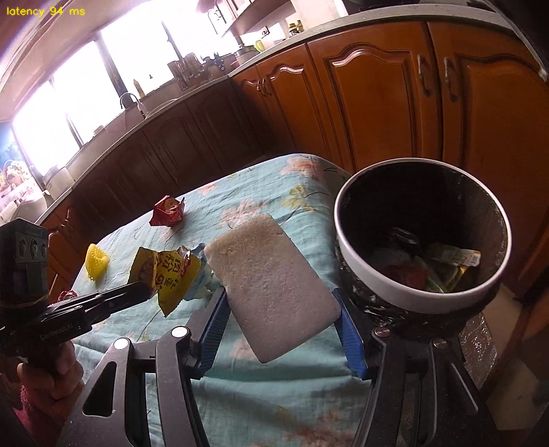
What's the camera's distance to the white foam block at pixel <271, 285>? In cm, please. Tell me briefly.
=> Its depth is about 10.8 cm.
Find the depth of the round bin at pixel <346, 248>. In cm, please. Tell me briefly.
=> Roughly 17.3 cm.
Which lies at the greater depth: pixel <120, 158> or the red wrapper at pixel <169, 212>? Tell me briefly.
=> Pixel <120, 158> is the more distant one.
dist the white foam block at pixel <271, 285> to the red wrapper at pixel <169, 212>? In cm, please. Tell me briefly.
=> 34.4 cm
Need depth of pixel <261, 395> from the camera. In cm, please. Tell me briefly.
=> The depth is 13.1 cm.
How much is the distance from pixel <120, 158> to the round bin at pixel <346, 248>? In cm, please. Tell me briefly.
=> About 160.0 cm.
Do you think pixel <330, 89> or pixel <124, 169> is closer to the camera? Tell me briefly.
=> pixel <330, 89>
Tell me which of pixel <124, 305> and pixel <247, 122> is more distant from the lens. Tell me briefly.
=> Probably pixel <247, 122>.
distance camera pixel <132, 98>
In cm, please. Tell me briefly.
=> It's roughly 124.7 cm from the lens.
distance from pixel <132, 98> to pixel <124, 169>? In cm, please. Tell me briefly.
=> 78.3 cm
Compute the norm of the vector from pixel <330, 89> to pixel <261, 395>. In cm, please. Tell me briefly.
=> Roughly 84.6 cm.
